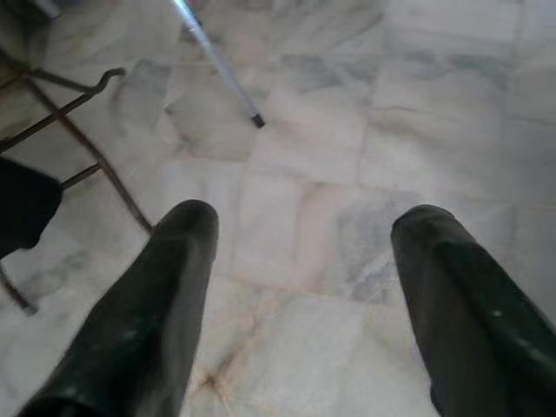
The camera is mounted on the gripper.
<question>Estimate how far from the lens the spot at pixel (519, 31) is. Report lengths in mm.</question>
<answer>798 mm</answer>
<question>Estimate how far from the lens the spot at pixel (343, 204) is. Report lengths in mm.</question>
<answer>757 mm</answer>
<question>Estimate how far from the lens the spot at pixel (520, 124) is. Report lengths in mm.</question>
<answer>752 mm</answer>
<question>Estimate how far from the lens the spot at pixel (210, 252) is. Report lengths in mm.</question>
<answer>96 mm</answer>
